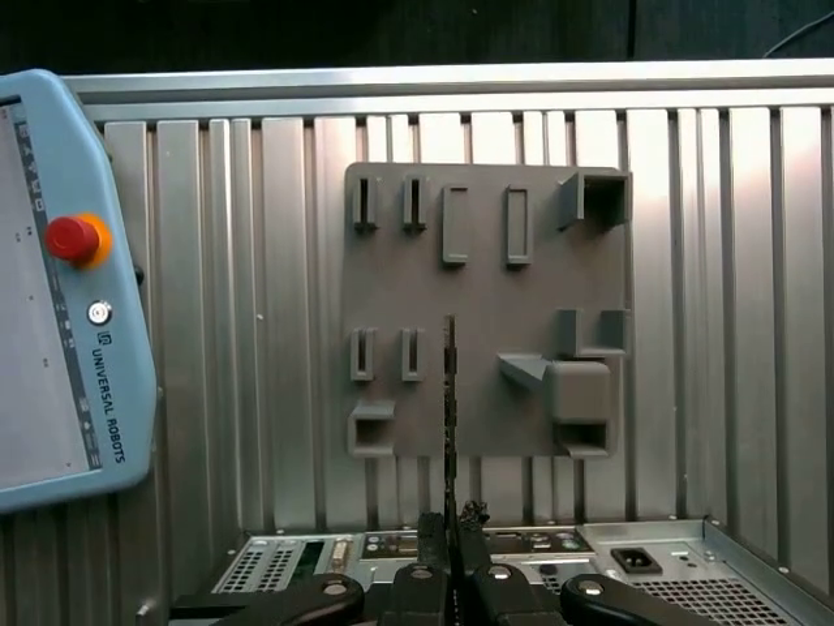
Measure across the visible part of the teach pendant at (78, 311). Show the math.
Actual size ≈ 27.1 cm
Opposite edges: (78, 103), (78, 497)
Size in the image = 497 - 103 = 394 px
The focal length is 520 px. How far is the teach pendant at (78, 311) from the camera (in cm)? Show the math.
Distance = focal length * actual size / size in the image = 520 * 27.1 / 394 = 35.8 cm
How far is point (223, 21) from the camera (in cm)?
121.5
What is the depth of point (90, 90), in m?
0.38
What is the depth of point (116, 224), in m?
0.35
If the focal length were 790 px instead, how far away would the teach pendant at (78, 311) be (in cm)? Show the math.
Distance = focal length * actual size / size in the image = 790 * 27.1 / 394 = 54.3 cm
